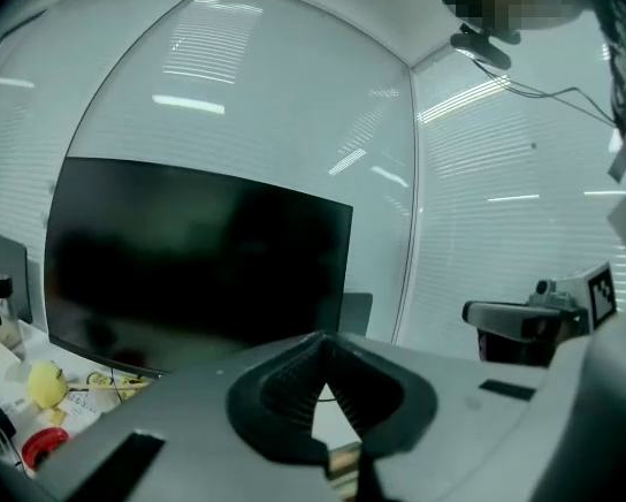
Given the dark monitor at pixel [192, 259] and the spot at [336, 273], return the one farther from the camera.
The spot at [336, 273]
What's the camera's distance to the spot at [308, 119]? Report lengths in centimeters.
49 cm
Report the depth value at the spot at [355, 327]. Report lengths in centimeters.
54 cm
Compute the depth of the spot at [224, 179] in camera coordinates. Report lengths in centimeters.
26 cm
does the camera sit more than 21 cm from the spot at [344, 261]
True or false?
True
